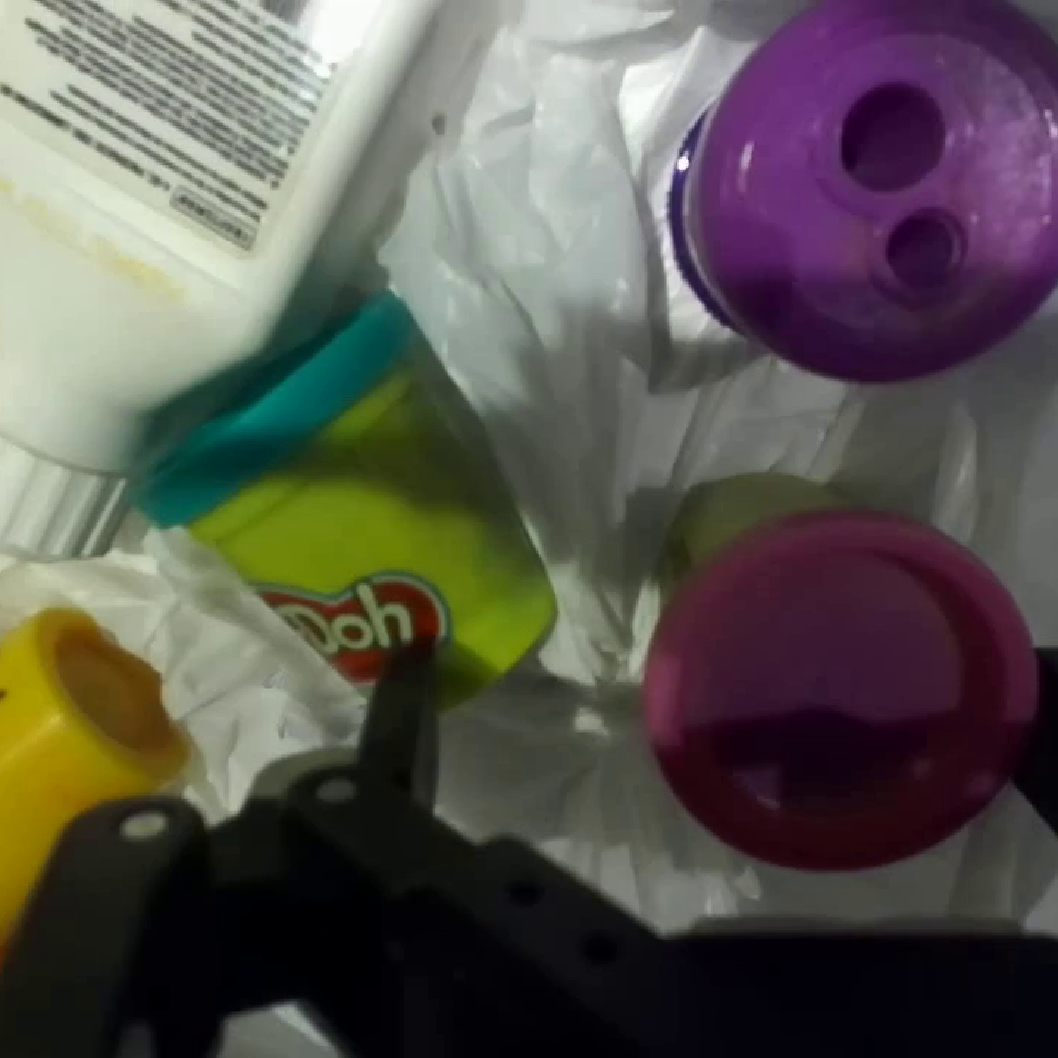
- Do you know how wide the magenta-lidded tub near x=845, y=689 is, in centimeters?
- 5.2 cm
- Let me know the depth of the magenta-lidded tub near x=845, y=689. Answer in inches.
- 5.8 in
